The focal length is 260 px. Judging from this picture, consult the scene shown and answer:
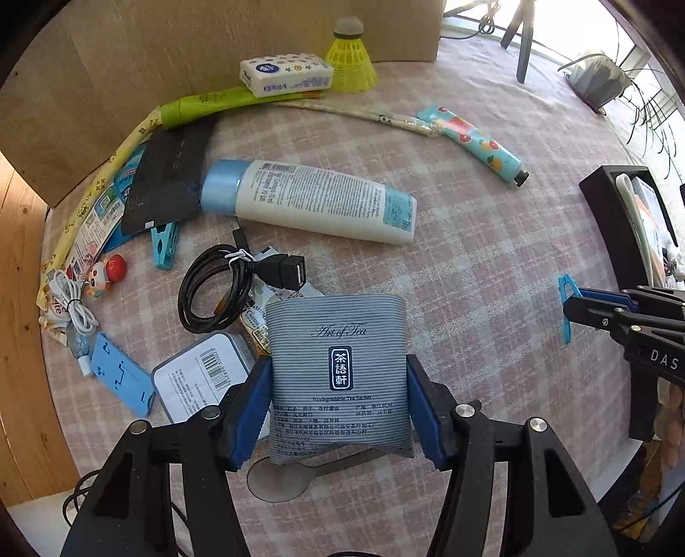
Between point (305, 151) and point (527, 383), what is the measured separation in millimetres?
238

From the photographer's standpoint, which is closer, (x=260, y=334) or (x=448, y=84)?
(x=260, y=334)

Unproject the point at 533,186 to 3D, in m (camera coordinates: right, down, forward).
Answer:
(0.176, -0.094, 0.175)

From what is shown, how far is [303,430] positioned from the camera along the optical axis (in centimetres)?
9.3

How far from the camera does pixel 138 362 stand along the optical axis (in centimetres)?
14.5

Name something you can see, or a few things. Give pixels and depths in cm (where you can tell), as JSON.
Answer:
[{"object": "white lotion bottle", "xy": [317, 202], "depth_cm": 14.0}, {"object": "tin", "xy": [201, 377], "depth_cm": 12.4}, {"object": "grey striped tea sachet", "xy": [338, 369], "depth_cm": 9.8}, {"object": "metal spoon", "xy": [278, 482], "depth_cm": 12.5}, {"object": "tissue pack", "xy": [287, 73], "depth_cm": 15.1}, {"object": "black cable", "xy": [214, 291]}]

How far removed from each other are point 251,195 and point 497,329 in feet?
0.582

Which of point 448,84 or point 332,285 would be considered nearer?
point 332,285

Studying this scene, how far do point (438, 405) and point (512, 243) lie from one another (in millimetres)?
150

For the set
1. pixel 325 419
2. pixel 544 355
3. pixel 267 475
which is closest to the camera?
pixel 325 419

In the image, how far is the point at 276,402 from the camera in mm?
98

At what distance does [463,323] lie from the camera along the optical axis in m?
0.154

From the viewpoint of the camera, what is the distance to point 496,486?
13.1 cm

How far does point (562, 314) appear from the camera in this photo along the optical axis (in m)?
0.155

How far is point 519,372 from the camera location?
14.8 centimetres

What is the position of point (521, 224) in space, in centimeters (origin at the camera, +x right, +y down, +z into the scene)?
(14.6, -5.2, 16.8)

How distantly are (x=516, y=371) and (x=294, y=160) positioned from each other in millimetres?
221

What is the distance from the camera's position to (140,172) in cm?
15.6
